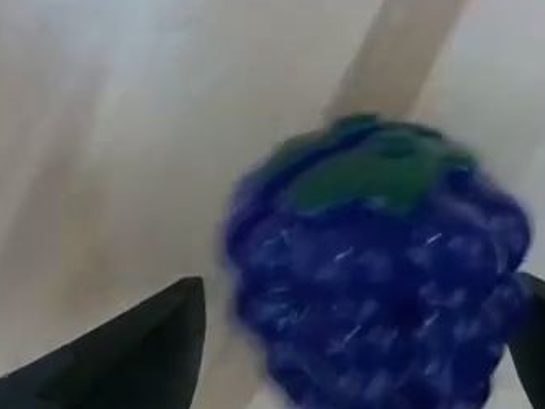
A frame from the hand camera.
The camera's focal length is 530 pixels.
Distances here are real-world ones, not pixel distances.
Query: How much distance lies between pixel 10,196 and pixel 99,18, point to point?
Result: Around 4.3 cm
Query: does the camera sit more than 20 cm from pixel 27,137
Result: No
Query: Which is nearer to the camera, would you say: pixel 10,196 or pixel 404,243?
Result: Pixel 404,243
